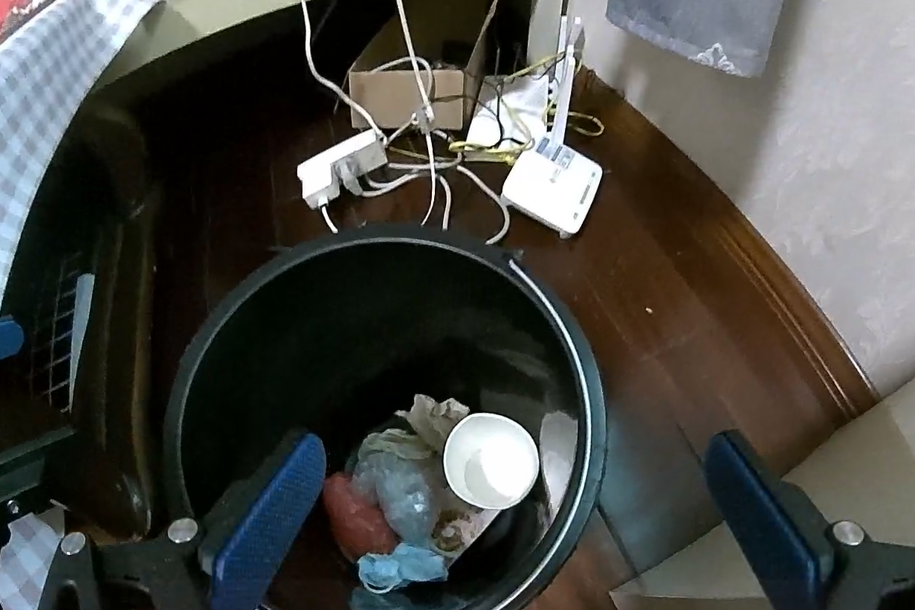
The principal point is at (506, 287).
Prompt: xyz of the white cup relative to the camera, in centimetres, axes x forward, y left, z up.
Response: (32.0, 1.7, -11.4)

